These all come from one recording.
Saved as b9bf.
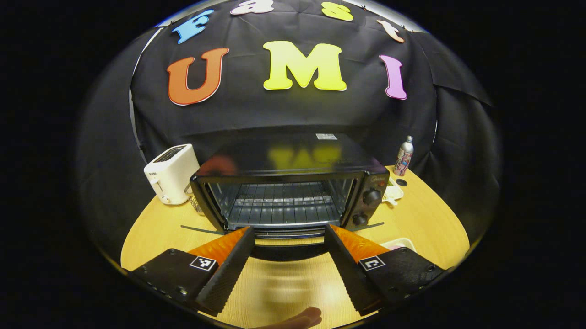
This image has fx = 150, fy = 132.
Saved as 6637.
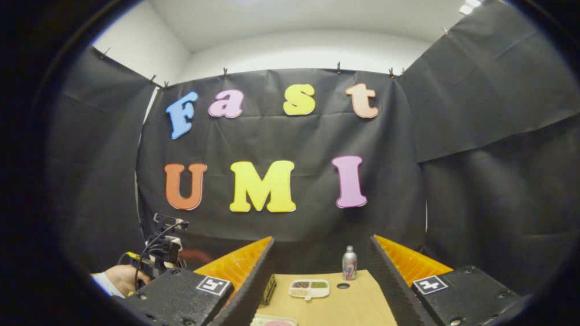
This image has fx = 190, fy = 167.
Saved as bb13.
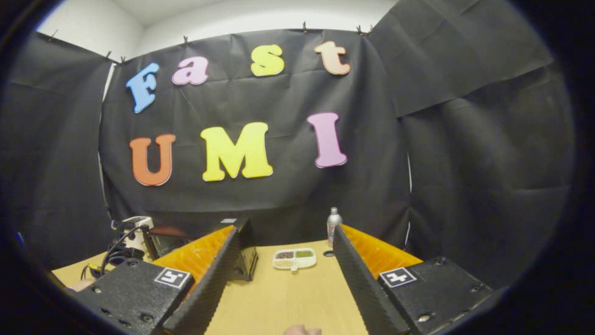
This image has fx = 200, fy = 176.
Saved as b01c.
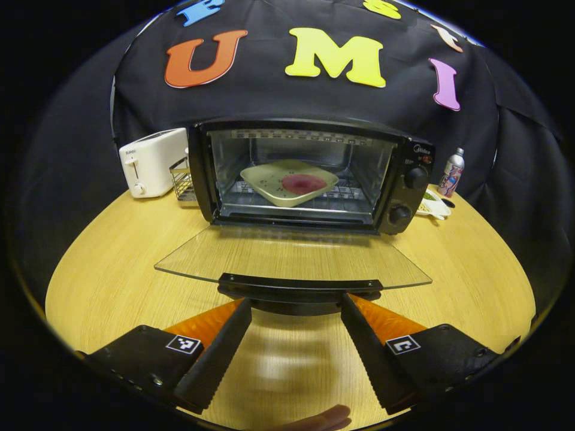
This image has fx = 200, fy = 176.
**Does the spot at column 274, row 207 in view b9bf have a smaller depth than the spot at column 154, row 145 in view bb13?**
yes

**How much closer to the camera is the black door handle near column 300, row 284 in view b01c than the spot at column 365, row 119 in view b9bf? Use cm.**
41.5

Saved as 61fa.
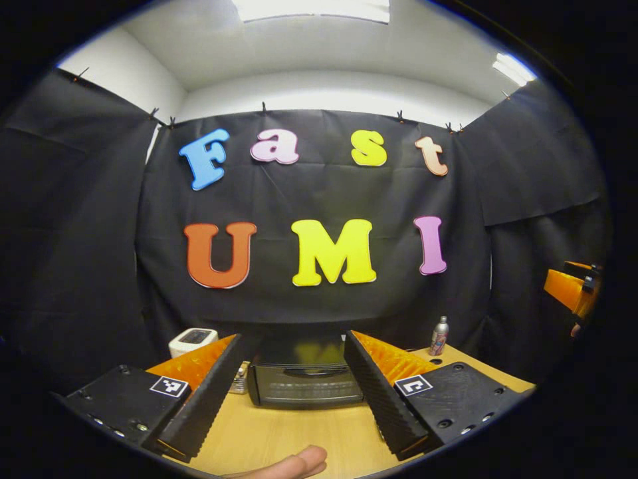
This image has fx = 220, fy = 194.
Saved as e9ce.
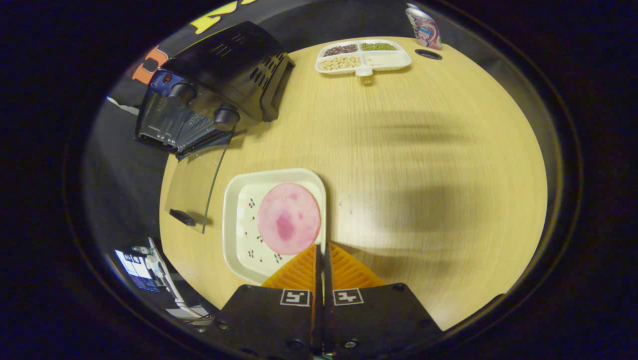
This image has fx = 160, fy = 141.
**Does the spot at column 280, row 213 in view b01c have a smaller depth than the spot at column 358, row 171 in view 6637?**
yes

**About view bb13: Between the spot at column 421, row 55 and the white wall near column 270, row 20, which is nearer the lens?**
spot at column 421, row 55

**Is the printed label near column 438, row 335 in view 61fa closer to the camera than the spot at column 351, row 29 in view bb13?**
yes

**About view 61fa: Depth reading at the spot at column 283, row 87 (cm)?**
110.2

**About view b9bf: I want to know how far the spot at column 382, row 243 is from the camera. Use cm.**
24.5

